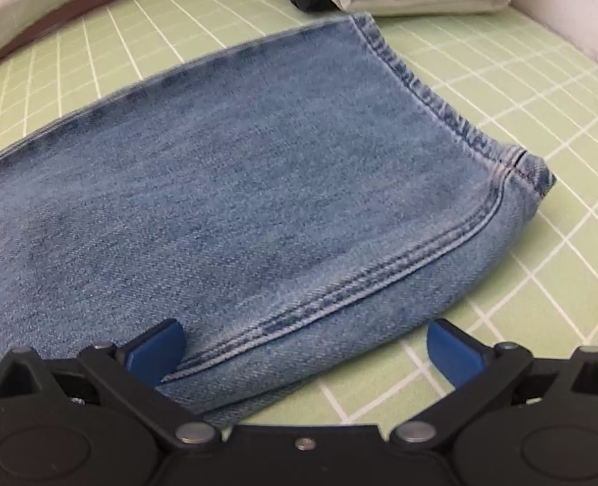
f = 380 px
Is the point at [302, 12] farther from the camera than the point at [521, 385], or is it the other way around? the point at [302, 12]
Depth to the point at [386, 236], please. approximately 160 mm
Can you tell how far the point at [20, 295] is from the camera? approximately 150 mm
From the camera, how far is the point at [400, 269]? approximately 149 mm
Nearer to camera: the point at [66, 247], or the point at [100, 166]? the point at [66, 247]
